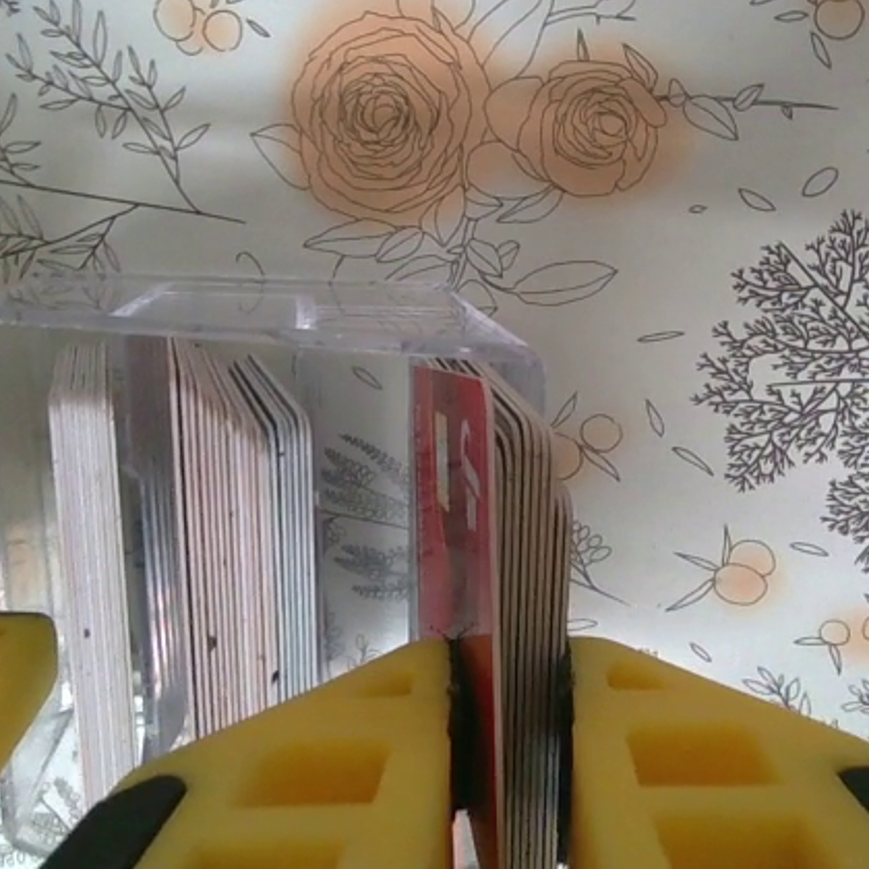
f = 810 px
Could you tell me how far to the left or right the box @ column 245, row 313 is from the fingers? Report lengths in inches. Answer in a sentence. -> To line the gripper up with the box @ column 245, row 313, it needs to move 2.1 in to the left.
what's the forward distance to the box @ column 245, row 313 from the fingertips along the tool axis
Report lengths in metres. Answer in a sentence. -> Depth-wise, along the approach, the box @ column 245, row 313 lies in front of the fingers by 0.090 m.
